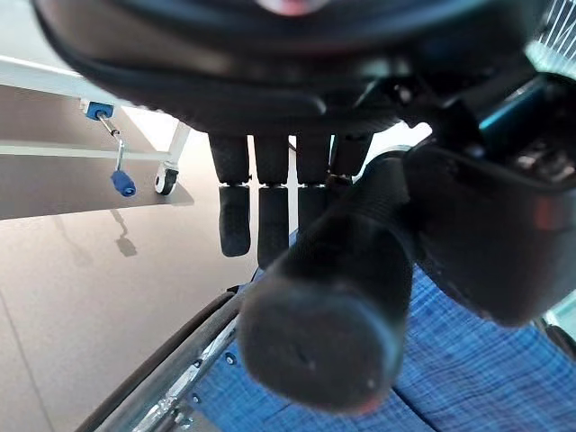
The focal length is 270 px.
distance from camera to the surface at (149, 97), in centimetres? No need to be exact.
~6cm

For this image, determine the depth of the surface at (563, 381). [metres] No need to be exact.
~0.18m

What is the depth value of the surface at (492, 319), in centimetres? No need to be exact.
~7cm

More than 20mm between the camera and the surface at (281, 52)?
yes

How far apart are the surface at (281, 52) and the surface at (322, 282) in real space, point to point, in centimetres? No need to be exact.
~5cm

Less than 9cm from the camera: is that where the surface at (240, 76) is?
yes

